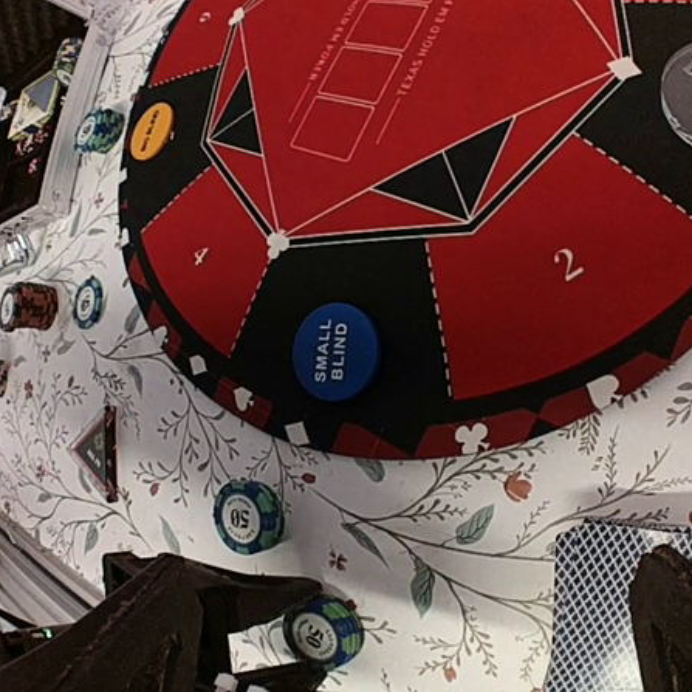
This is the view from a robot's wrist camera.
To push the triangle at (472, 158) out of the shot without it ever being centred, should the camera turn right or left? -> Left.
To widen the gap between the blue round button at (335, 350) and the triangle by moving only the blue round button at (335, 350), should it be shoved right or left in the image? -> Left.
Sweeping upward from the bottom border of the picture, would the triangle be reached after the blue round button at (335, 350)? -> Yes.
